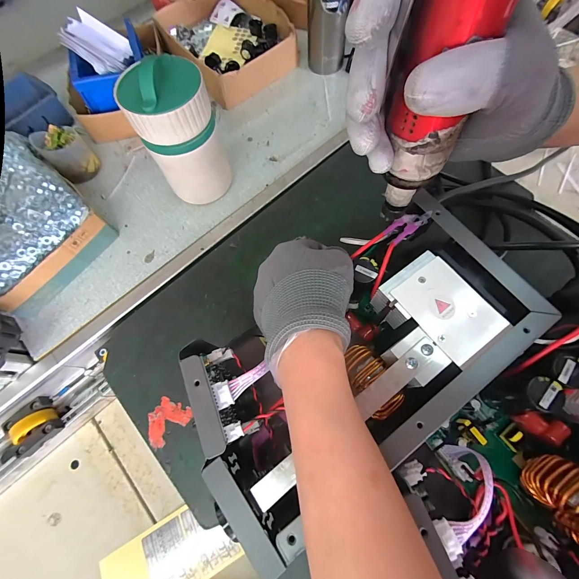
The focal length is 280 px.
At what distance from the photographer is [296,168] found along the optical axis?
17.81 inches

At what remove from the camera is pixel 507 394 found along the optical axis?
8.76 inches

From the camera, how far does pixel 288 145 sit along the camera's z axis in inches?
18.57

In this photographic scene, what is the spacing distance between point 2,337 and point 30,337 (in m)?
0.071

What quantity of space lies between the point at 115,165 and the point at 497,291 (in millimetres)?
551

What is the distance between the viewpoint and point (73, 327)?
0.376 metres

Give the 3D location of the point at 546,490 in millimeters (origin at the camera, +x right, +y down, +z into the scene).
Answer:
(178, 139, 197)

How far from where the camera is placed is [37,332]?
1.233 feet

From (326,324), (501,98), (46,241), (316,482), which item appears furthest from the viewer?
(46,241)

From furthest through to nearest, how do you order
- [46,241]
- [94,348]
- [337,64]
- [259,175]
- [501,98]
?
1. [337,64]
2. [259,175]
3. [94,348]
4. [46,241]
5. [501,98]

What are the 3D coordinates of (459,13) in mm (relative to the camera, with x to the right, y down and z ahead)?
(64, -104, 107)

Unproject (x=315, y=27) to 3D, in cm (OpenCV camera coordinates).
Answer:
(4.2, -42.9, 46.7)

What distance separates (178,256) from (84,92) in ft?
0.938

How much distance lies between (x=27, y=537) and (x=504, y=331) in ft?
1.956

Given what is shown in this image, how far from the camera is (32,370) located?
363 millimetres

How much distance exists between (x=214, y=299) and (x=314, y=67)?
47.0 cm

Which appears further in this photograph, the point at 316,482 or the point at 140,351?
the point at 140,351

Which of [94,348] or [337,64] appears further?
[337,64]

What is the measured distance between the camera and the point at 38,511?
0.377 m

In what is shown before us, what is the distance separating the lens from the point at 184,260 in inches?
15.80

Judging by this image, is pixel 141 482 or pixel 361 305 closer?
pixel 361 305

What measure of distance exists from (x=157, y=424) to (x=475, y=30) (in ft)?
1.327

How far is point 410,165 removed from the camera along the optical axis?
0.547 ft
